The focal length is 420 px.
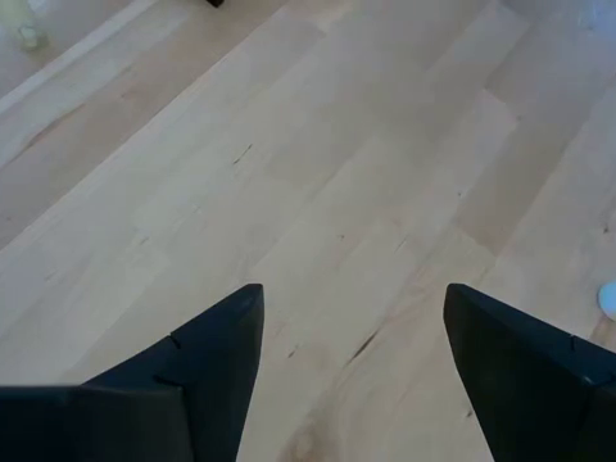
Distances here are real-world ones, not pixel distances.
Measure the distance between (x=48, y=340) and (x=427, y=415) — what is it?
263 millimetres

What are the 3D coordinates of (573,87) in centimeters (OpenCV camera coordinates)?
(25.3, -13.7, 38.9)

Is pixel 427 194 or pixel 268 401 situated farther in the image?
pixel 427 194

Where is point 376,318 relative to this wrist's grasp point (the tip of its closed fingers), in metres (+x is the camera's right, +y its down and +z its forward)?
(0.039, 0.045, 0.195)

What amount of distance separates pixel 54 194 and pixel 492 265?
1.106 feet

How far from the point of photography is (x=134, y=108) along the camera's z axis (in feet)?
1.09

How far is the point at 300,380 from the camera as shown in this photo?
0.28 metres

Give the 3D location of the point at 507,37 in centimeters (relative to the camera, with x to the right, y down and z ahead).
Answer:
(19.4, -18.8, 39.9)

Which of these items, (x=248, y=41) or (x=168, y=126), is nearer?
(x=168, y=126)

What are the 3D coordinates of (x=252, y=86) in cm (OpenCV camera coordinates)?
(-4.7, -12.2, 35.1)

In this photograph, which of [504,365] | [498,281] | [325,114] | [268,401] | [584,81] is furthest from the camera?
[584,81]

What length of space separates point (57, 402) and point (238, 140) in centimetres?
31.3

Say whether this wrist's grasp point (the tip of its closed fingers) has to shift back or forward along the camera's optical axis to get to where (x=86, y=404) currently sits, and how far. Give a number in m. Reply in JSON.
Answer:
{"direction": "back", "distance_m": 0.070}

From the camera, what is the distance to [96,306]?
285mm

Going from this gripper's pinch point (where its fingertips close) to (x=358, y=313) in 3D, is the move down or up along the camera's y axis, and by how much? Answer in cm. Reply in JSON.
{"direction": "down", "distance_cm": 4.1}

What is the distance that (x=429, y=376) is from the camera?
296 millimetres

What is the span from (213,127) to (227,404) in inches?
11.36

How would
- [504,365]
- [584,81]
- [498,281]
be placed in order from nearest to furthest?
1. [504,365]
2. [498,281]
3. [584,81]

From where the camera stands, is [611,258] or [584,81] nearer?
[611,258]

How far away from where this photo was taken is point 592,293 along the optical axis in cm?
32.9

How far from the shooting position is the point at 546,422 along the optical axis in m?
0.06

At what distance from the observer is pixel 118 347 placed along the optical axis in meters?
0.28

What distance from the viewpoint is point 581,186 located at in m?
0.36

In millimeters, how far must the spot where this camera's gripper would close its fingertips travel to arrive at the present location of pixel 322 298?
197

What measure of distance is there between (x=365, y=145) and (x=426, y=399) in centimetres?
20.2

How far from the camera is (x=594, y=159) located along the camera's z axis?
1.206 ft

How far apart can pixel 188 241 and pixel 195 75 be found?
14.5 centimetres
